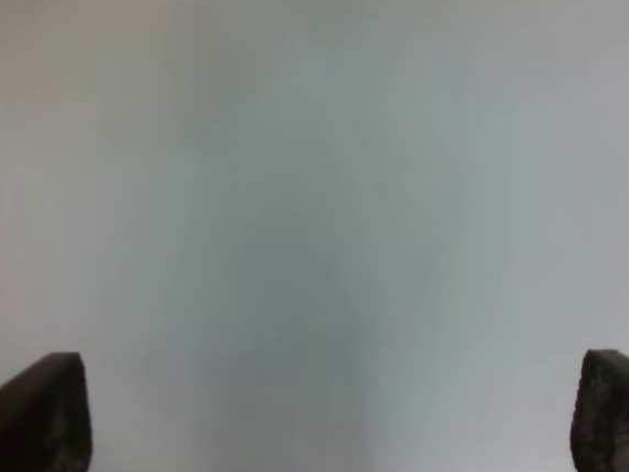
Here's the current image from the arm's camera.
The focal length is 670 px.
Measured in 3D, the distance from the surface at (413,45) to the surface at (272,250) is 134 millimetres.
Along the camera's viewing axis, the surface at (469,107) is 363 millimetres out.
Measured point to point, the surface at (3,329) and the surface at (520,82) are 301 millimetres apart.
